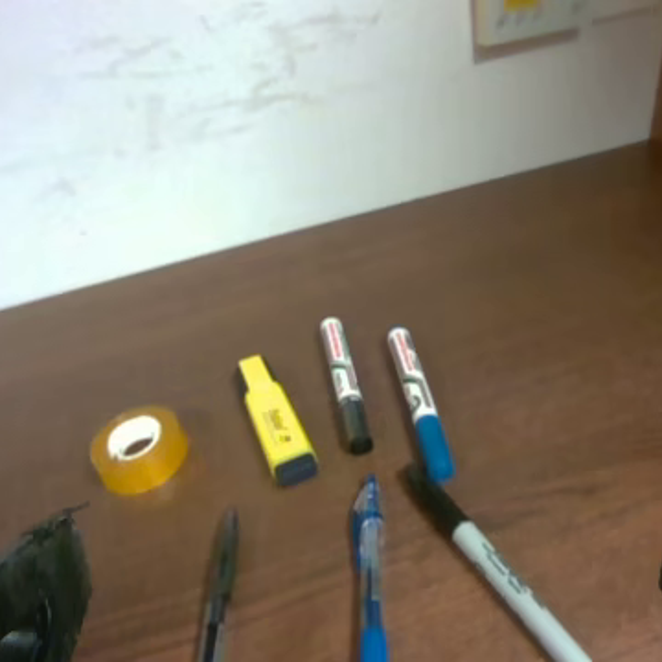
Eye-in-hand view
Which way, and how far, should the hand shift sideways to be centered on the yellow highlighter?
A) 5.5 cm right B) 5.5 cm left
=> B
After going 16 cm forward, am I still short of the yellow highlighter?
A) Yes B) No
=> A
